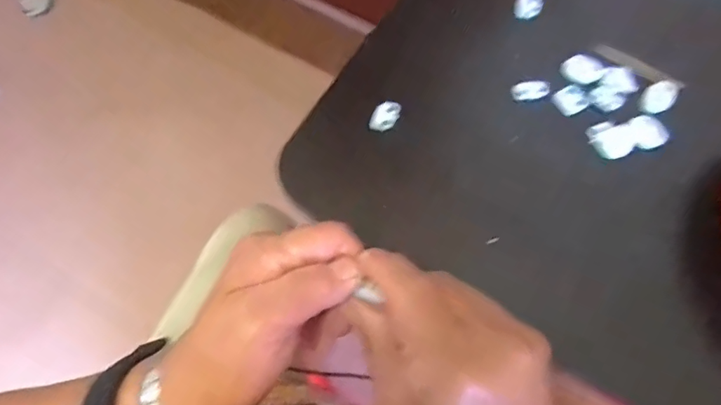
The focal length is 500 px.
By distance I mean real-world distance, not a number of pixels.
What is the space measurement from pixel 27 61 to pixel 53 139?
0.675 feet

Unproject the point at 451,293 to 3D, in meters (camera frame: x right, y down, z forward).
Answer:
(0.038, 0.038, 0.208)

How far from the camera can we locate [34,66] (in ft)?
4.205

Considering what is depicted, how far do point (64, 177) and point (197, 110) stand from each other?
14.93 inches

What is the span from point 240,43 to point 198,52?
124mm

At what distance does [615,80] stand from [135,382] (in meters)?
0.335

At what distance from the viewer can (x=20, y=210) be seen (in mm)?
1232

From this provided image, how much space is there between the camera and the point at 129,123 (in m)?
1.317

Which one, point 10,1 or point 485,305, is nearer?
point 485,305

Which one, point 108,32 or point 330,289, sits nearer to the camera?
point 330,289

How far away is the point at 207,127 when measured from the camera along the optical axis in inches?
53.63

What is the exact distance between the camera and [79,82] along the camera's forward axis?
131.2 cm

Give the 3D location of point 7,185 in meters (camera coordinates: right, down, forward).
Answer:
(-0.869, -0.042, 1.229)

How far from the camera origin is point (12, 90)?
1.264m

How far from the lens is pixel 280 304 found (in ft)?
0.709

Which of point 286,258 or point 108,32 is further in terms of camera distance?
point 108,32

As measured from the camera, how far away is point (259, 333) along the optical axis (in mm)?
210

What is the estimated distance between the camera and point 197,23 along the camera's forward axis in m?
1.350

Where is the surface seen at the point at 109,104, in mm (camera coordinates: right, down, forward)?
(-673, -262, 1336)

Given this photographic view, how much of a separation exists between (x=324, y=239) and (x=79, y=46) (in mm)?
1388

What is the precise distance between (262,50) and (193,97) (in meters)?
0.225
